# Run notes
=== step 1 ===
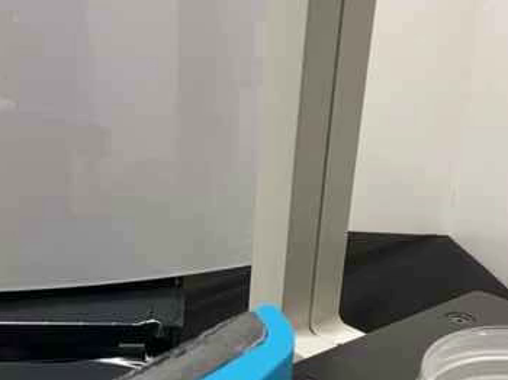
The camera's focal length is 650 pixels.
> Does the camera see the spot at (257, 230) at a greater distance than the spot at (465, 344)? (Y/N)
Y.
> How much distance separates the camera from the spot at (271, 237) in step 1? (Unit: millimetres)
Around 280 mm.
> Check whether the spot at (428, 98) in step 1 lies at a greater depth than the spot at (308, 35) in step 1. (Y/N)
Y.
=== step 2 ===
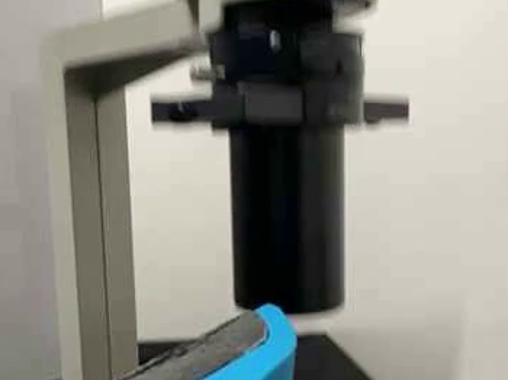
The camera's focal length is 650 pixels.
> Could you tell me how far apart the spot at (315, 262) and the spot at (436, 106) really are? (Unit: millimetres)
Around 470 mm.
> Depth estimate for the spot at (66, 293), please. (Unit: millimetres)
Around 340 mm.
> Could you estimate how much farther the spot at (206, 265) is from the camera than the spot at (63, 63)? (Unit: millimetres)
Around 517 mm.
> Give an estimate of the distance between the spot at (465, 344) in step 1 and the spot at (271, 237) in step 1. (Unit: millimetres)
Around 87 mm.
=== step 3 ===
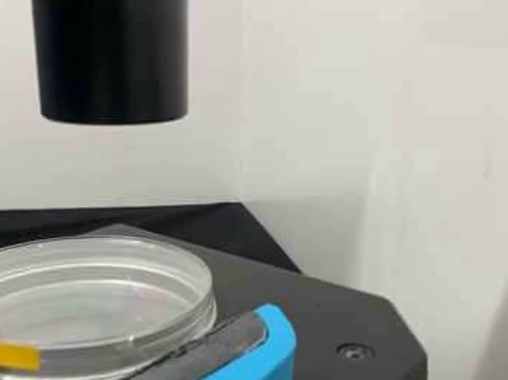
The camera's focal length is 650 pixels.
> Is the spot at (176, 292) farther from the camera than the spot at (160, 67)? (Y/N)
Y.
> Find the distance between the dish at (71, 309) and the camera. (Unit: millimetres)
Around 214 mm.
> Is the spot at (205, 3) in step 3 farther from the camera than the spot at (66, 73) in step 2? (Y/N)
Y.
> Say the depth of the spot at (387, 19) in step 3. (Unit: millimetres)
Around 560 mm.
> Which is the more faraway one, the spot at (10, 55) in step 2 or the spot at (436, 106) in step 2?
The spot at (436, 106) in step 2.
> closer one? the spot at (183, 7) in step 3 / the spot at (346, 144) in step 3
The spot at (183, 7) in step 3.
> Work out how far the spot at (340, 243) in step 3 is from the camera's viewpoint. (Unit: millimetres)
Around 656 mm.
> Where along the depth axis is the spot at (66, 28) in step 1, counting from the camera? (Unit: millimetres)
Around 318 mm.
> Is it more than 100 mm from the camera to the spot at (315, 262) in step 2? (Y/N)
Y.
